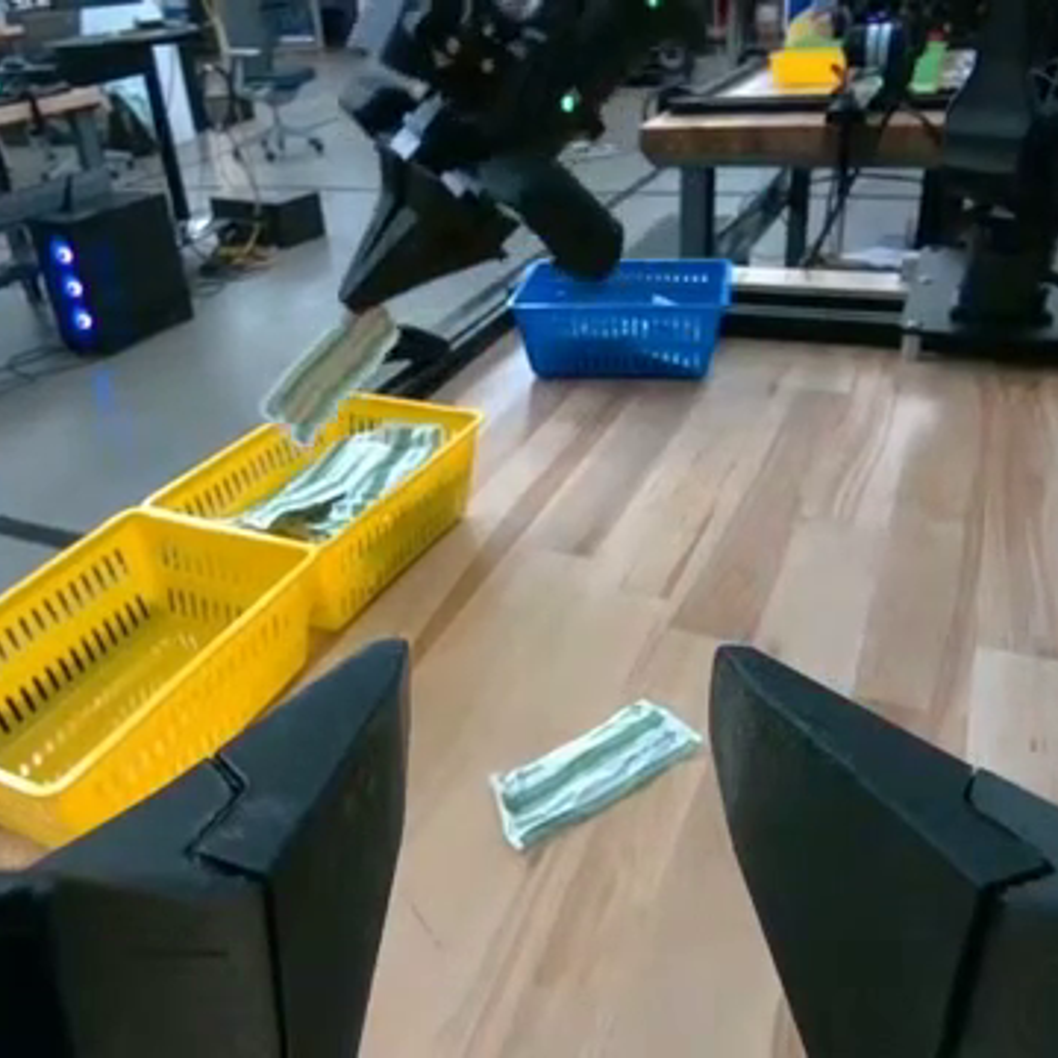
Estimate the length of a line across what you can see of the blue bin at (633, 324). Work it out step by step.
Actual size ~ 13.9 cm
Edge pixels: (518, 318), (718, 318)
Size in the image = 718 - 518 = 200 px
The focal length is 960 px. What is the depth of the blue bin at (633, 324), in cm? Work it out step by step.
Distance = focal length * actual size / size in the image = 960 * 13.9 / 200 = 66.7 cm
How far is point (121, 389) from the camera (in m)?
3.195
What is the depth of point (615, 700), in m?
0.398
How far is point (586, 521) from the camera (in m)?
0.526
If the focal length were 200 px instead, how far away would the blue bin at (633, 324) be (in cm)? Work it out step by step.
Distance = focal length * actual size / size in the image = 200 * 13.9 / 200 = 13.9 cm
